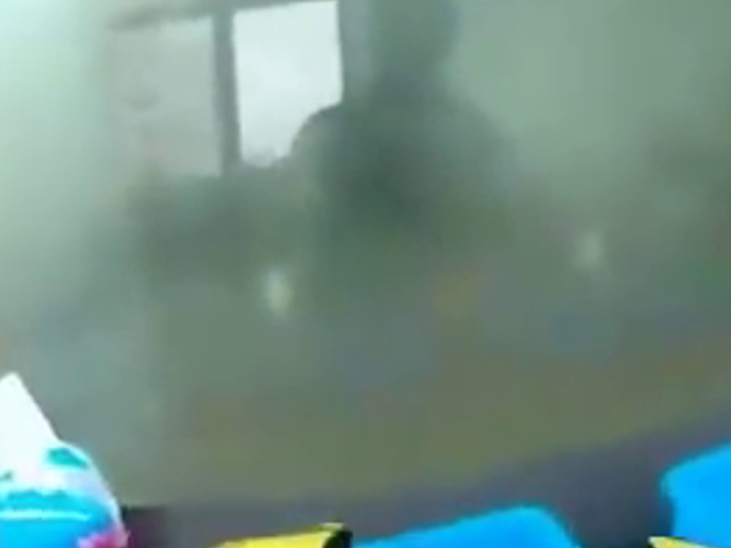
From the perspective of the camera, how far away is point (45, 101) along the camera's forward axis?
343mm

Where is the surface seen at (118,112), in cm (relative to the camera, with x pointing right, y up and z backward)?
(-16.3, 10.2, -34.6)

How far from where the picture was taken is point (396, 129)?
13.90 inches

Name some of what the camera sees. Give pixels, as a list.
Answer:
- frosted glass wall (515, 93)

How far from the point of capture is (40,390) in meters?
0.367

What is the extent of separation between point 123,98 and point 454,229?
230 mm

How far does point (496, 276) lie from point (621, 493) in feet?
0.524

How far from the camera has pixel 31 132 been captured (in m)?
0.345

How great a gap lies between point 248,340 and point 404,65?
19.4 cm

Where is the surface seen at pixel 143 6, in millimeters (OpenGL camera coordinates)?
(-153, 170, -338)

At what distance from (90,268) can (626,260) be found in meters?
0.357

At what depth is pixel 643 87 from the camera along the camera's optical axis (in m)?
0.352

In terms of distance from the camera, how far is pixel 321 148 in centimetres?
35.3

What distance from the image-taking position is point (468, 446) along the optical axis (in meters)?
0.381

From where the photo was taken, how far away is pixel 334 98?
1.145 feet
